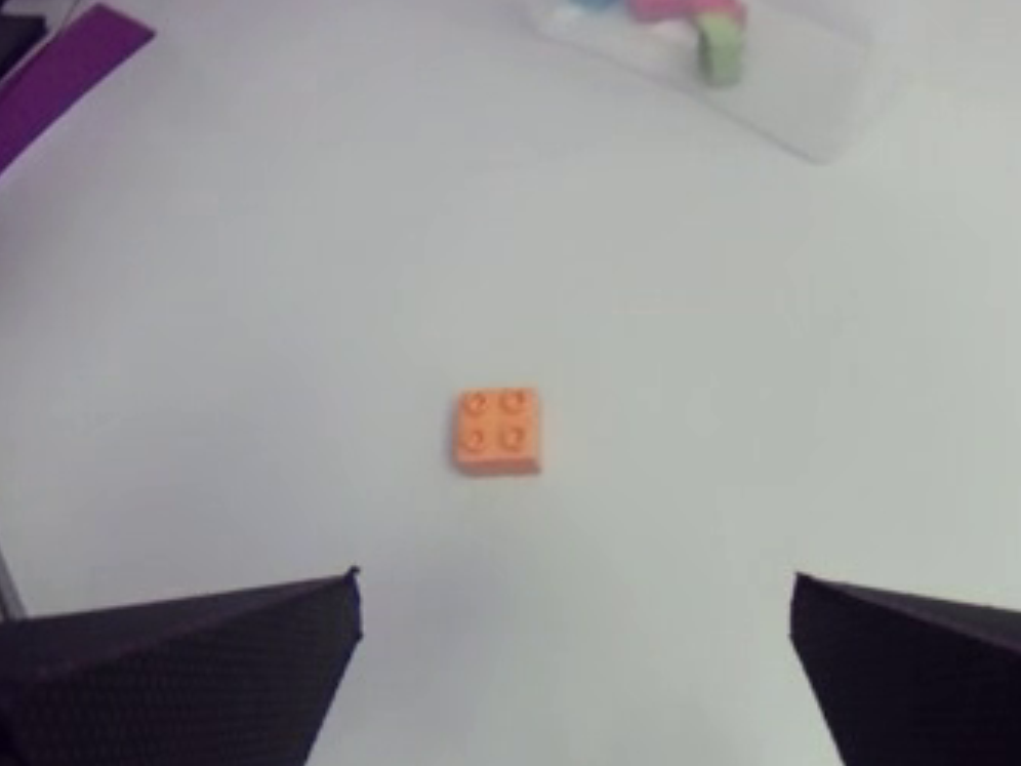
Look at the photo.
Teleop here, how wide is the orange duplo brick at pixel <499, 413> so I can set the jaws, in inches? approx. 1.4 in
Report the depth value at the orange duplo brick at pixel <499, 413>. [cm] approx. 29.1 cm
